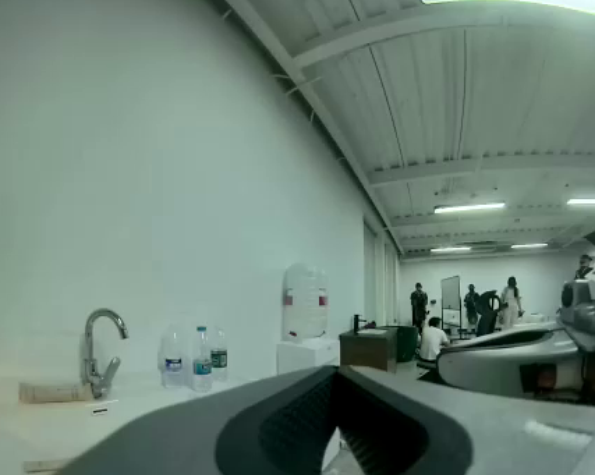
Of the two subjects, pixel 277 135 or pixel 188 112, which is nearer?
pixel 188 112

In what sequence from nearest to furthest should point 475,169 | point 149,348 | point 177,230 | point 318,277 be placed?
point 149,348
point 177,230
point 318,277
point 475,169

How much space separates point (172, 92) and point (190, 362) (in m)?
0.931

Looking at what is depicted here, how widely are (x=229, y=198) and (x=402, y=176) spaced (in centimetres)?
227.4

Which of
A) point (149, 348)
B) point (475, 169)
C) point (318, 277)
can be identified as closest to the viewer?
point (149, 348)

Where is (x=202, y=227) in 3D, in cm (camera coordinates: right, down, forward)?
(-35.3, -4.0, 77.2)

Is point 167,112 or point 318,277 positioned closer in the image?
point 167,112

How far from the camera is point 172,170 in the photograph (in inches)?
26.84

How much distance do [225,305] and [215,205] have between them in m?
0.397

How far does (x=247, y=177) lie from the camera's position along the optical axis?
1.001m

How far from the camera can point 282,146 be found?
126.7cm

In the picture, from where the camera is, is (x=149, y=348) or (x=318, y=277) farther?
(x=318, y=277)

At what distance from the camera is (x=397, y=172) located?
2441 mm

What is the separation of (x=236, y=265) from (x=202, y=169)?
406 mm

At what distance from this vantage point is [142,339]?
522 mm

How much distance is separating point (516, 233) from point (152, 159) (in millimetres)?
5474

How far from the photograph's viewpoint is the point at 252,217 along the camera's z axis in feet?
3.287

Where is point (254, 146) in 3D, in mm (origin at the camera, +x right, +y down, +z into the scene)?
(-226, -463, 1055)

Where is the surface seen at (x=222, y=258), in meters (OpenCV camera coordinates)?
(-0.301, 0.080, 0.831)

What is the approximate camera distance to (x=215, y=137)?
847 mm

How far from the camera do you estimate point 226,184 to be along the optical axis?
34.94 inches

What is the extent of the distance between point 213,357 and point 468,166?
3.001m

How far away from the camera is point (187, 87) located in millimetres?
723
